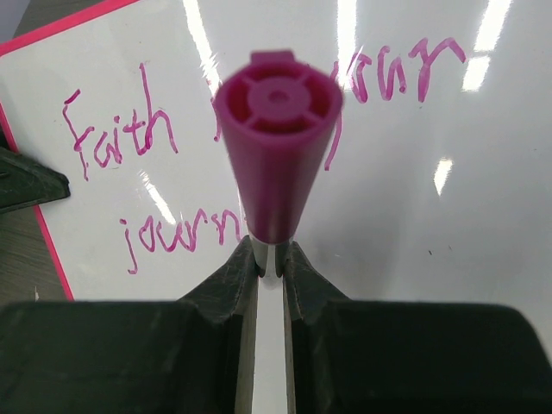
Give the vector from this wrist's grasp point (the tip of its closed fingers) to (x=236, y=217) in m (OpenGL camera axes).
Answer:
(-0.020, 0.012, -0.041)

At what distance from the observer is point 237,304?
76 millimetres

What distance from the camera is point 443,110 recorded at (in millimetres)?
143

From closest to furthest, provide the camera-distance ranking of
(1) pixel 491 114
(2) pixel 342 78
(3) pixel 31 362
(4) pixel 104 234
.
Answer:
(3) pixel 31 362
(1) pixel 491 114
(2) pixel 342 78
(4) pixel 104 234

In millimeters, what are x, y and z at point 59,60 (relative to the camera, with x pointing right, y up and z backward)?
(-132, 89, -204)

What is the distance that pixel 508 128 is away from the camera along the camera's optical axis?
0.435 feet

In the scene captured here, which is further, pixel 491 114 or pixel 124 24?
pixel 124 24

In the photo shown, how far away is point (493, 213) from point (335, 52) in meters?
0.10

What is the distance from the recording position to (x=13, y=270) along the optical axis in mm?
414

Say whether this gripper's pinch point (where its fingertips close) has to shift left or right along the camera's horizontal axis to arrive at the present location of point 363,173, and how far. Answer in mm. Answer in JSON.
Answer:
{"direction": "right", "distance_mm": 44}

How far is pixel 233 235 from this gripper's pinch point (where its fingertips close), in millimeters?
50

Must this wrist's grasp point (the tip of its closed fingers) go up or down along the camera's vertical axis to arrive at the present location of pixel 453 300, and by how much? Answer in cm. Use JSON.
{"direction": "down", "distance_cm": 2.6}

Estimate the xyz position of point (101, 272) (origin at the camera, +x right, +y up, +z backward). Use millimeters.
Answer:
(-129, -48, -247)

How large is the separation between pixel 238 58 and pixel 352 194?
0.09 metres

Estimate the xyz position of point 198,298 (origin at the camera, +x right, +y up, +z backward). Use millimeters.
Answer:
(-19, -22, -80)

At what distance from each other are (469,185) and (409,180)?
2.4cm

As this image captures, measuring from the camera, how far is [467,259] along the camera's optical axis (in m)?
0.15

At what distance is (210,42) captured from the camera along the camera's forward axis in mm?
169

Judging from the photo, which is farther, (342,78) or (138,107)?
(138,107)

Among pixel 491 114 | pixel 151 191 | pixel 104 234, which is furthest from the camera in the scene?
pixel 104 234

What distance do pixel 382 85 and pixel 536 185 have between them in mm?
74

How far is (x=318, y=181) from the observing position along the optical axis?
0.17 meters

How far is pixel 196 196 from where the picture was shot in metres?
0.20

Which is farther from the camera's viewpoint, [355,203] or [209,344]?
[355,203]

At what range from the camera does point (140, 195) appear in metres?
0.21
